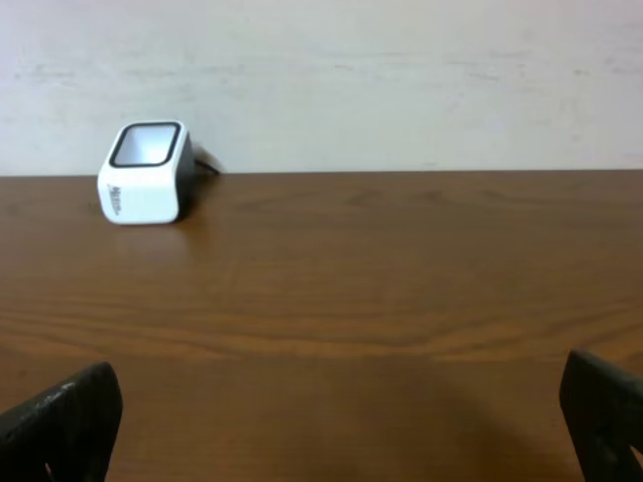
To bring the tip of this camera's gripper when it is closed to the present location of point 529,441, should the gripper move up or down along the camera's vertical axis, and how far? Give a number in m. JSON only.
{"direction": "down", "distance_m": 0.084}

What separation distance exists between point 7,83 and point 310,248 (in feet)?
1.56

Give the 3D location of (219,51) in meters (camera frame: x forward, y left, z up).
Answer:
(0.538, 0.127, 0.235)

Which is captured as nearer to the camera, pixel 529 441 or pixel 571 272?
pixel 529 441

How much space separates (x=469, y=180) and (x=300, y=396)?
39.5 cm

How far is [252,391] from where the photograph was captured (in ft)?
0.97

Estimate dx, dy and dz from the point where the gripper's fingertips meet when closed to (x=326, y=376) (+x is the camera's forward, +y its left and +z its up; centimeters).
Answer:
(20.7, -0.1, -6.0)

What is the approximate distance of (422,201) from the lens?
0.52 m

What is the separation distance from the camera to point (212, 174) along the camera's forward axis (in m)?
0.62

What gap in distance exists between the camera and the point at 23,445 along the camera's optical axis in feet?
0.22

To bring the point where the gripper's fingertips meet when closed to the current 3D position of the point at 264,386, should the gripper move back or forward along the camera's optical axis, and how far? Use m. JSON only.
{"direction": "forward", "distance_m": 0.203}

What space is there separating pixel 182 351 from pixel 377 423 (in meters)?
0.15

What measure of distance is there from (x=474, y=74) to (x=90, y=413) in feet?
1.84

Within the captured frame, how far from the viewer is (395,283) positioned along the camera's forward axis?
15.26 inches

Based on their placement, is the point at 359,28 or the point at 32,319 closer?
the point at 32,319

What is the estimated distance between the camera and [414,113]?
1.839 ft

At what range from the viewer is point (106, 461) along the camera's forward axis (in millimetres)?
90

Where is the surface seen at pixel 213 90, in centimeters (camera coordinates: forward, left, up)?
(56.3, 13.9, 19.5)

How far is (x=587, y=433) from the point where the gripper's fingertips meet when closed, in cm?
5.3

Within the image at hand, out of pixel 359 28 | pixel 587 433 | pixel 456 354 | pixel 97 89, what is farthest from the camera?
pixel 97 89

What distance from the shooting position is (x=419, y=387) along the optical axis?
0.950 feet

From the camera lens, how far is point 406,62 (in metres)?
0.53

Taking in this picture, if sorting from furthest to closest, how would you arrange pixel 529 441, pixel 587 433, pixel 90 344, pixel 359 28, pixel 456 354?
1. pixel 359 28
2. pixel 90 344
3. pixel 456 354
4. pixel 529 441
5. pixel 587 433

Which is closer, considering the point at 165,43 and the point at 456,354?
the point at 456,354

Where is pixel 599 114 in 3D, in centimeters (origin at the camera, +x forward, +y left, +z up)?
(54.6, -35.8, 16.3)

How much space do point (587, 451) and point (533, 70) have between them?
0.55 meters

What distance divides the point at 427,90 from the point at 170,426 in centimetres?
46.9
